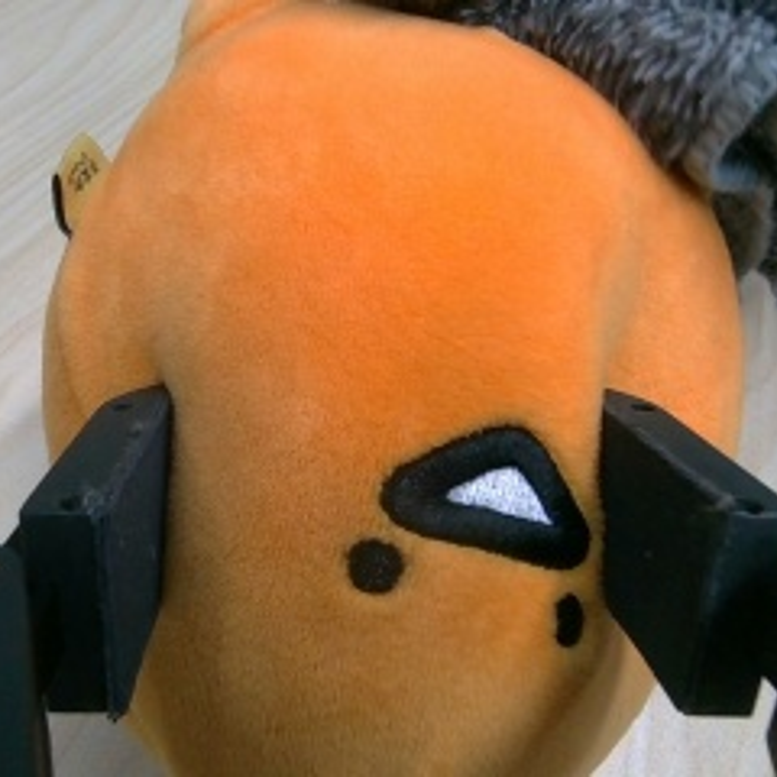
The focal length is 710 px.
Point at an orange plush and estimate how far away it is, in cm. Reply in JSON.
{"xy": [393, 250], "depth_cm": 8.2}
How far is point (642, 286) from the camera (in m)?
0.096
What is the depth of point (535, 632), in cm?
8.1
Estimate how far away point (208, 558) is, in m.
0.083
